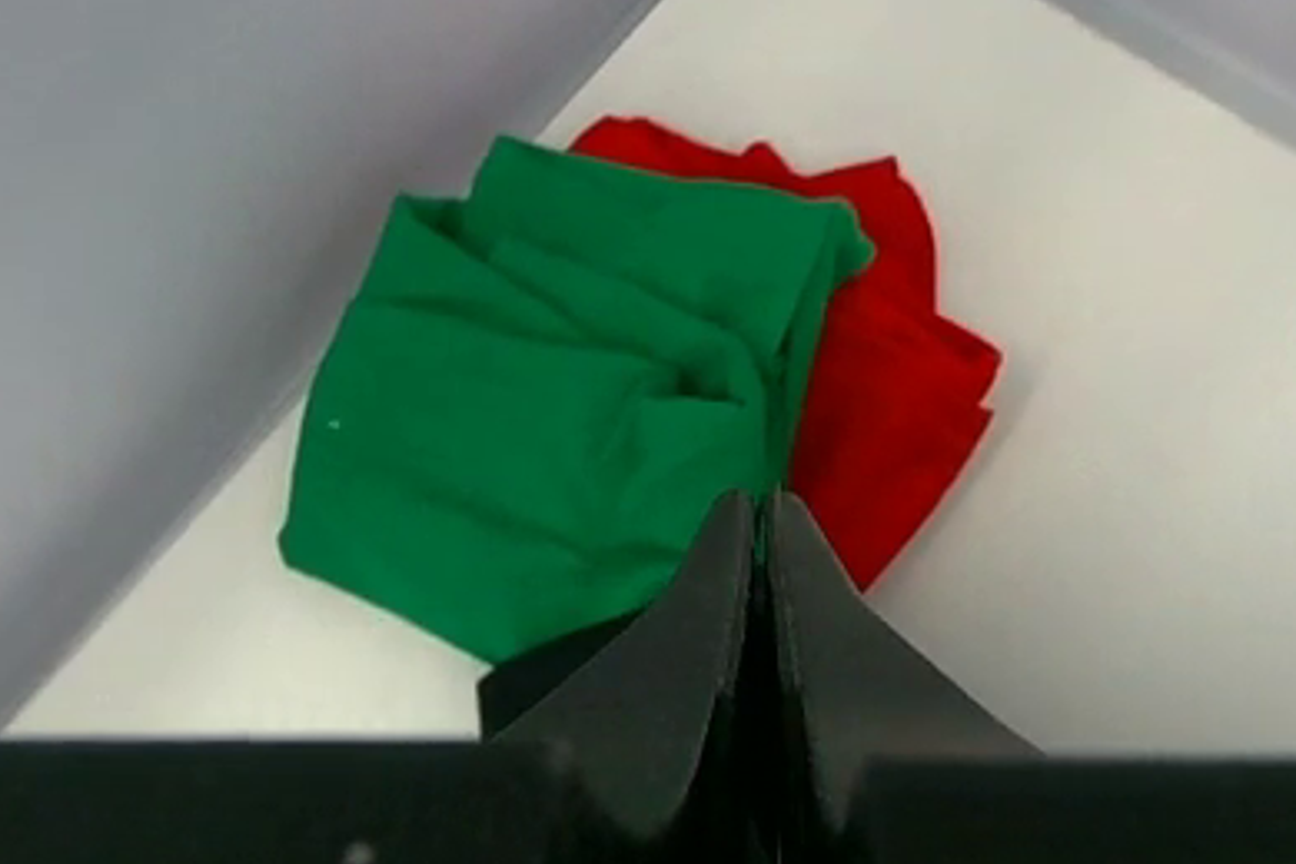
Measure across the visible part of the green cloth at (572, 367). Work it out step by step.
Actual size ≈ 20.5 cm
Endpoints: (465, 647), (647, 173)
Apparent size = √((647 - 465)² + (647 - 173)²) = 508 px
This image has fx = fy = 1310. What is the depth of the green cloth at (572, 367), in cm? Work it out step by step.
Depth = focal length × actual size / apparent size = 1310 × 20.5 / 508 = 52.9 cm
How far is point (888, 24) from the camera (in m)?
0.633
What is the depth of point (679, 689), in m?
0.092
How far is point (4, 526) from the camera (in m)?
0.521
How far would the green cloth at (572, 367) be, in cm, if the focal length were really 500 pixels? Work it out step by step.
Depth = focal length × actual size / apparent size = 500 × 20.5 / 508 = 20.2 cm
